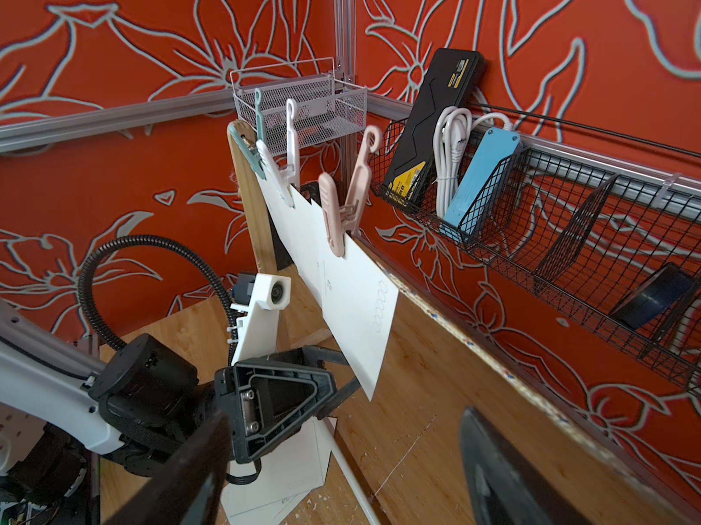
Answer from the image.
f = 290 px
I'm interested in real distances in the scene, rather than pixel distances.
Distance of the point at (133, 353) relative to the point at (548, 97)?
Roughly 57.2 cm.
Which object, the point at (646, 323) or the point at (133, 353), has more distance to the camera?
The point at (646, 323) sits farther back.
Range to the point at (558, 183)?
Looks like 44.3 cm.
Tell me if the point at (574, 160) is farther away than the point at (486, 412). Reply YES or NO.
NO
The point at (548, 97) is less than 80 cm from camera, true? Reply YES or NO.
YES
